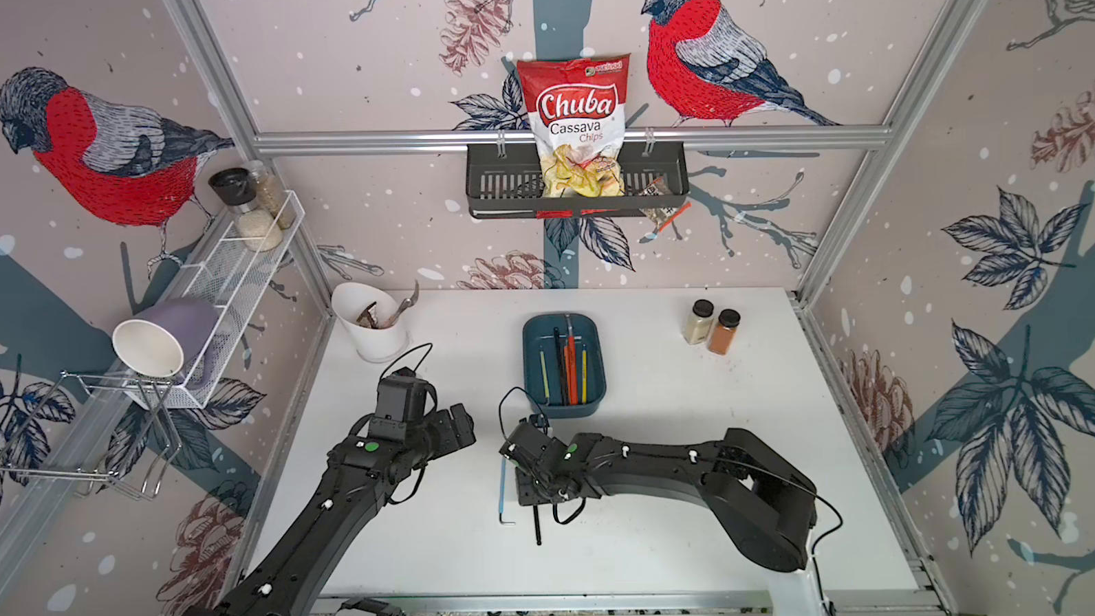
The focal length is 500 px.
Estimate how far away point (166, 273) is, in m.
0.770
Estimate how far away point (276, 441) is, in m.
1.050
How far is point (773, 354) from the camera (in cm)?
113.1
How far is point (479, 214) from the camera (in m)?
0.931
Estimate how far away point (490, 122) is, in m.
0.962
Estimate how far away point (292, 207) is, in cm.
93.2
